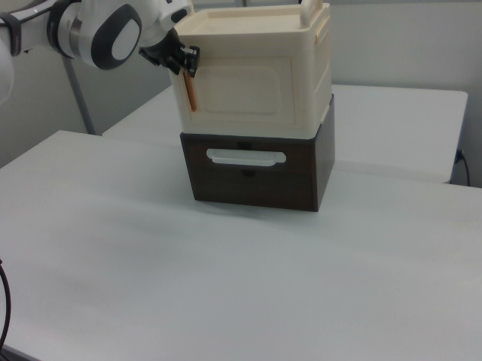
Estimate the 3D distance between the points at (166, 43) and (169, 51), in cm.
2.3
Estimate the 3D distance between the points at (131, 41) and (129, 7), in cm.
5.5
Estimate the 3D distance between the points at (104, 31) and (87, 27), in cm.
2.7
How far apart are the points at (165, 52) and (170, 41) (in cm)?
2.4
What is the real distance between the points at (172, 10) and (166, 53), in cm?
9.7
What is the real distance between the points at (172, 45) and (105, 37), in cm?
19.5
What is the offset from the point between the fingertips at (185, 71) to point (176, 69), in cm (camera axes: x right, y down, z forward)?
-2.1, -0.5, -0.2
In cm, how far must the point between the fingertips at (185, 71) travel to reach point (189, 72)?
3.4
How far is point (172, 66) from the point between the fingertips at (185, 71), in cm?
3.4
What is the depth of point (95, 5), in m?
0.722
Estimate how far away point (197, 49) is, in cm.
94.5
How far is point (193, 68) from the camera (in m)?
0.988
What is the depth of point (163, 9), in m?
0.837
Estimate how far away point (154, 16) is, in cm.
81.6
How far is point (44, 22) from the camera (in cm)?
75.8
